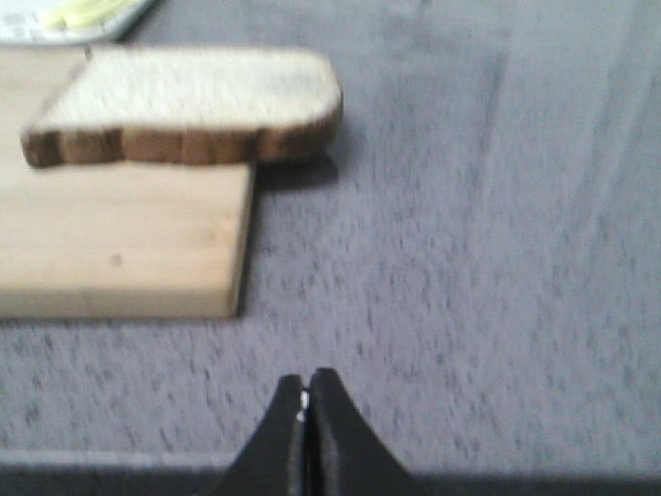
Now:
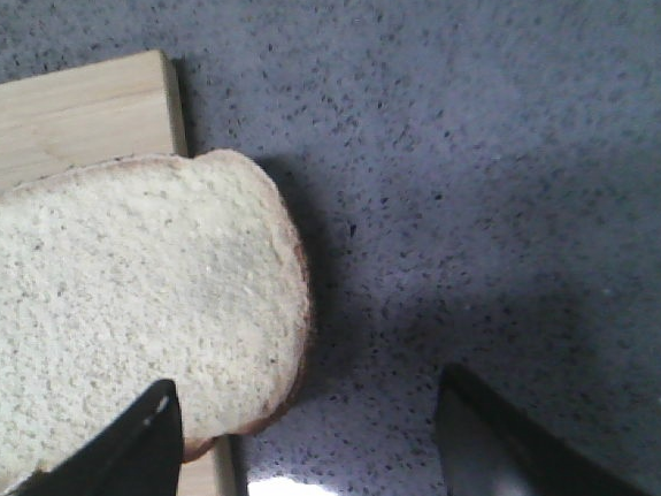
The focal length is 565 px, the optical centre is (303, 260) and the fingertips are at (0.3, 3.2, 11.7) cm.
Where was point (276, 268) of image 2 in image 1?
[321, 85]
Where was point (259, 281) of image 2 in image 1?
[308, 87]
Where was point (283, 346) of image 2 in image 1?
[318, 104]
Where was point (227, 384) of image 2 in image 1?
[275, 111]
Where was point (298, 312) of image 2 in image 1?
[332, 97]
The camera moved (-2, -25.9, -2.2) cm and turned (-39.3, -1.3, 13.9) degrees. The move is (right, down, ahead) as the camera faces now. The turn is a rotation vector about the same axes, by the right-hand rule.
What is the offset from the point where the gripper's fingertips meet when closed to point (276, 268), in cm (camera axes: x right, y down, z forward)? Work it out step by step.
Match in image 1: (321, 85)
Lens distortion: small
Corrected for the turn = (321, 85) rotated by (39.3, 1.3, -13.9) degrees = (206, -588)
Parallax in y = -588 - 268 = -856 px
Pixels from centre = -588 - 260 = -848 px
Depth = (focal length * move down - pixels from centre * move ahead) / parallax = (565 * (-25.9) - (-848) * (-2.2)) / (-856) = (-14633.5 - 1865.6) / (-856) = -16499.1 / (-856) = 19.3 cm
Right of the camera = (x - centre x) * depth / focal length = (276 - 303) * 19.3 / 565 = -0.9 cm
Down from the camera = (y - centre y) * depth / focal length = (268 - 260) * 19.3 / 565 = 0.3 cm
From the fingertips = (right, down, depth) - fingertips = (-0.9, 0.3, 19.3) - (0.3, 3.2, 11.7) = (-1.2, -2.9, 7.6) cm
Between the fingers? no
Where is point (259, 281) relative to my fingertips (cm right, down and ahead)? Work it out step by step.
Match in image 1: (308, 87)
Lens distortion: small
Corrected for the turn = (308, 87) rotated by (39.3, 1.3, -13.9) degrees = (186, -574)
Parallax in y = -574 - 281 = -855 px
Pixels from centre = -574 - 260 = -834 px
Depth = (focal length * move down - pixels from centre * move ahead) / parallax = (565 * (-25.9) - (-834) * (-2.2)) / (-855) = (-14633.5 - 1834.8) / (-855) = -16468.3 / (-855) = 19.3 cm
Right of the camera = (x - centre x) * depth / focal length = (259 - 303) * 19.3 / 565 = -1.5 cm
Down from the camera = (y - centre y) * depth / focal length = (281 - 260) * 19.3 / 565 = 0.7 cm
From the fingertips = (right, down, depth) - fingertips = (-1.5, 0.7, 19.3) - (0.3, 3.2, 11.7) = (-1.8, -2.5, 7.6) cm
Between the fingers? no
